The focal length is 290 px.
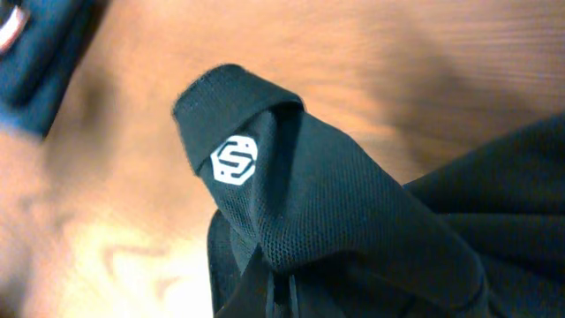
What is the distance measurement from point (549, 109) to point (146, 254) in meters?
0.421

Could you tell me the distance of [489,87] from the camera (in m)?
0.244

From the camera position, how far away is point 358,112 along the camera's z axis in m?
0.280

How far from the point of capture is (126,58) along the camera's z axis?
0.416 metres

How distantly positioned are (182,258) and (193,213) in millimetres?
52

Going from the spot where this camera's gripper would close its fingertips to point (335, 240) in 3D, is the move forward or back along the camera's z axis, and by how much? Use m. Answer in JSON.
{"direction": "back", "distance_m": 0.020}

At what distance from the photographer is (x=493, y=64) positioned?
0.805 feet

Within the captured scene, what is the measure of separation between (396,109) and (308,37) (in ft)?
0.415

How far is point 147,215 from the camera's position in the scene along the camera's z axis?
1.149 ft

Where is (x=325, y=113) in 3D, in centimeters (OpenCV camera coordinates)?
(4.6, -4.5, 29.2)

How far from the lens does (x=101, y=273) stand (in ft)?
1.183

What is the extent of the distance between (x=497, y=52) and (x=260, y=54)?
230 millimetres

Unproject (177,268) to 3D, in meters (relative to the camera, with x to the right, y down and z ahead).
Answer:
(-0.115, 0.125, 0.321)

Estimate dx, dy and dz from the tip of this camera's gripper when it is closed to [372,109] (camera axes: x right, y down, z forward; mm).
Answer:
(90, -82, 181)

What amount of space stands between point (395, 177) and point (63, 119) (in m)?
0.486

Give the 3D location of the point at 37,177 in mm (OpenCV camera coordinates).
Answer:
(-376, 32, 440)

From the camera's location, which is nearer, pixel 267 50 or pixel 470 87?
pixel 470 87

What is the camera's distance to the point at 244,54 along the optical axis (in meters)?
0.342

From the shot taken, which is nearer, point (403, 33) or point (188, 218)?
point (403, 33)

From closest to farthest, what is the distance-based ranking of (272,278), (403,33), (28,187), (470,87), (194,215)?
(272,278) → (470,87) → (403,33) → (194,215) → (28,187)

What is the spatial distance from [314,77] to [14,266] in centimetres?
50.9

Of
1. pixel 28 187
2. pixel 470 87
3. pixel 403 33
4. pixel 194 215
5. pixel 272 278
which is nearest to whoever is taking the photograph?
pixel 272 278

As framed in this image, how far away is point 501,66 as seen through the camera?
24.3 centimetres

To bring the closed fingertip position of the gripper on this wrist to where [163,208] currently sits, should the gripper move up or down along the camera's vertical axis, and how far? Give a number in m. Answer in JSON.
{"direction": "down", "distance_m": 0.027}

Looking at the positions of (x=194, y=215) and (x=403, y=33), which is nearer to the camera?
(x=403, y=33)

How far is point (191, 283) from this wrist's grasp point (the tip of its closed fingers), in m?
0.259

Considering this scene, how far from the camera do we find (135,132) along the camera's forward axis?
0.383 m
